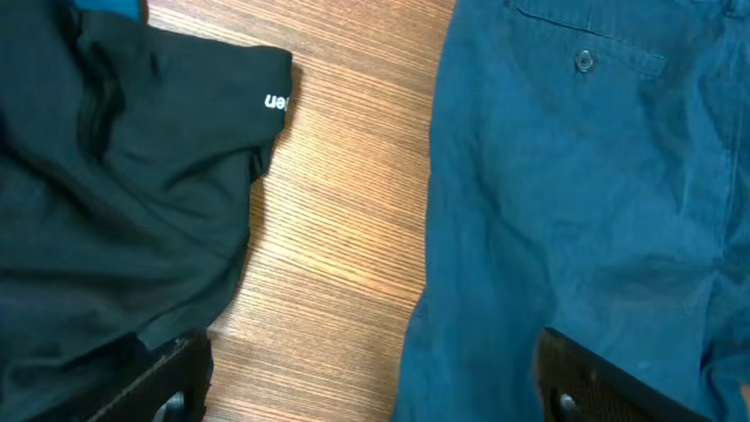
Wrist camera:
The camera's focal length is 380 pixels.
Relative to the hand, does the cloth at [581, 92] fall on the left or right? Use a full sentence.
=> In the photo, the cloth at [581, 92] is found to the right of the gripper.
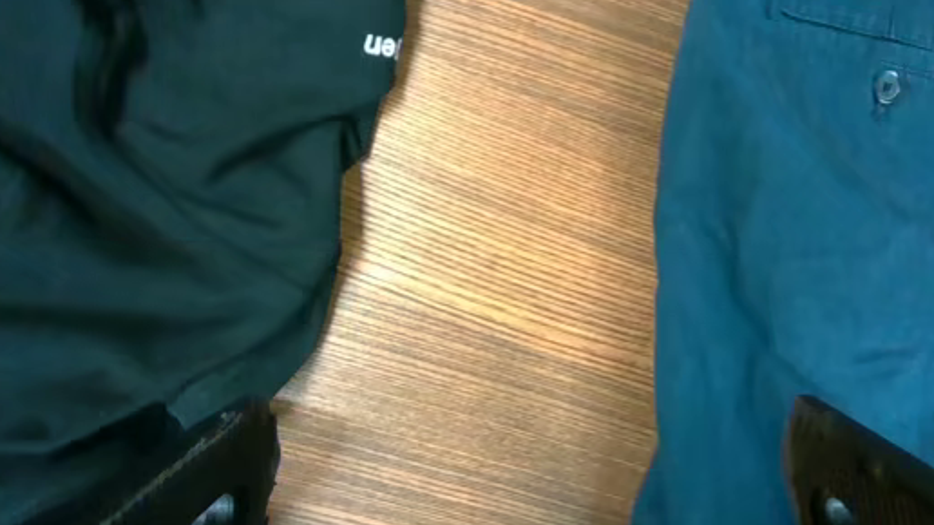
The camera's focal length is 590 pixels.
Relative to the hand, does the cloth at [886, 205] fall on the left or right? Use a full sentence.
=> In the photo, the cloth at [886, 205] is found to the right of the gripper.
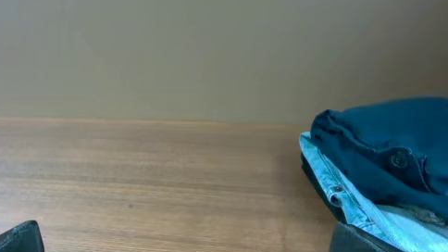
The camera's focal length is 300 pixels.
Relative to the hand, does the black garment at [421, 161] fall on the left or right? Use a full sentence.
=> In the photo, the black garment at [421, 161] is found to the right of the gripper.
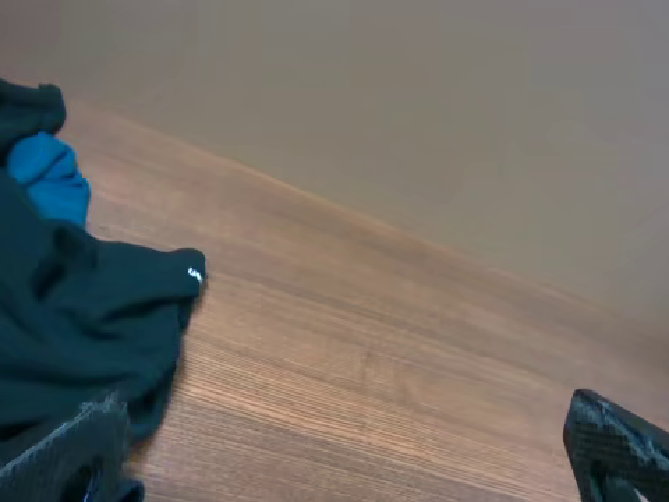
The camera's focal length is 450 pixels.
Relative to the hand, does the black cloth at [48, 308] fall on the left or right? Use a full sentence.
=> In the photo, the black cloth at [48, 308] is found to the left of the gripper.
